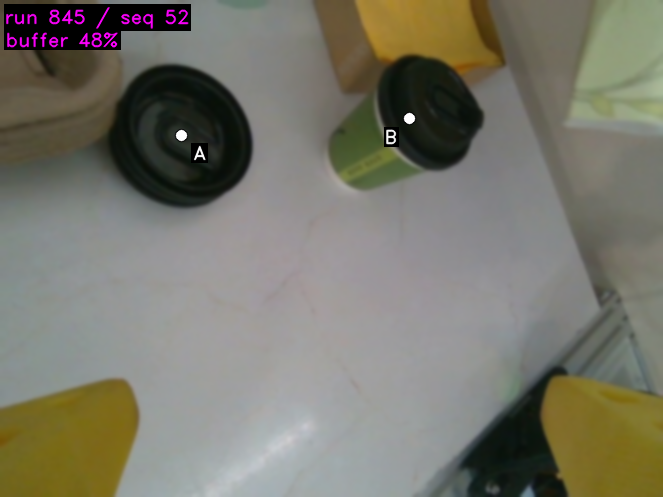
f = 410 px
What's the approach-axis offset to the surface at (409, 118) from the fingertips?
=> 22.0 centimetres
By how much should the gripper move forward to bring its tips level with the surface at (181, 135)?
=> 21.7 centimetres
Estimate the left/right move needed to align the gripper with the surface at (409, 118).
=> 5.0 centimetres to the right
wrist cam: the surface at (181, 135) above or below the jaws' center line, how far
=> 2.0 centimetres up
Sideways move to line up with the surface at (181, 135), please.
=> 10.7 centimetres to the left
